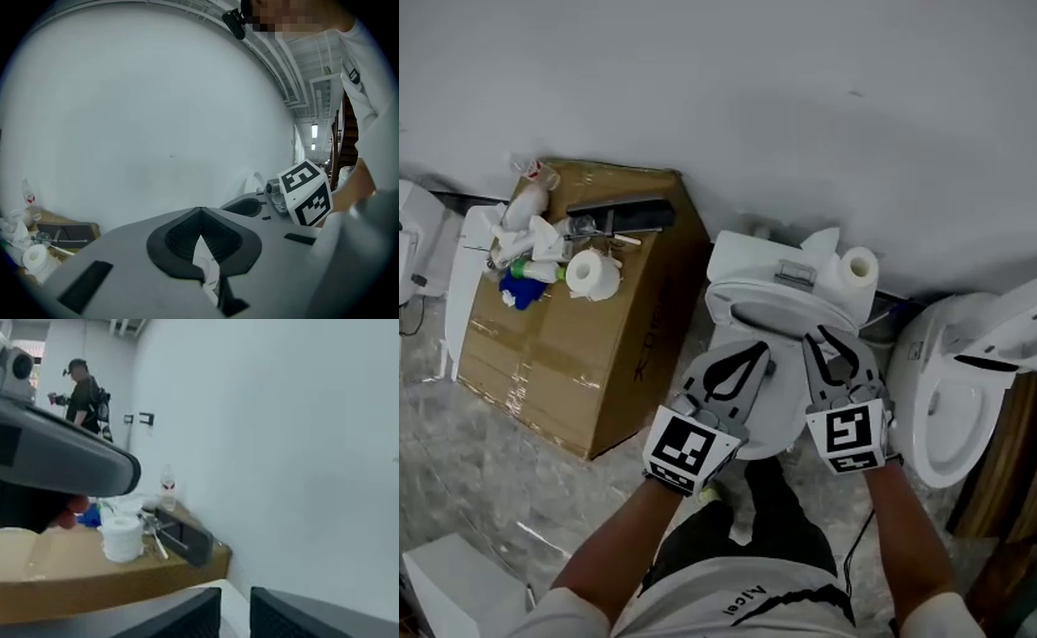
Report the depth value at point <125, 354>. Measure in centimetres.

320.2

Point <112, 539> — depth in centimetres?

55.4

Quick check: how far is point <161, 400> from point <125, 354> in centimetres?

246.8

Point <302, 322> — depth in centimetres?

43.2

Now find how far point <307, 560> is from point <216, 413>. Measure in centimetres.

62.1

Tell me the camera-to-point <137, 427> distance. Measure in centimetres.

232.9

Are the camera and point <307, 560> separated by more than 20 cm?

yes

